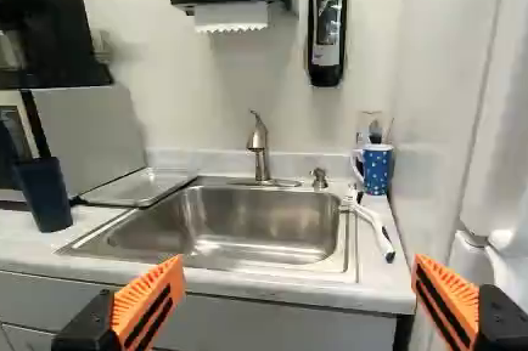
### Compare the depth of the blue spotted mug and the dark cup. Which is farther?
The blue spotted mug is farther.

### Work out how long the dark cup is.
16.8 centimetres, roughly.

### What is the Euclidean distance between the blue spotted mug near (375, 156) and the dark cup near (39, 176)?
The distance is about 81.4 centimetres.

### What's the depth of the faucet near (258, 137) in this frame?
About 95.1 centimetres.

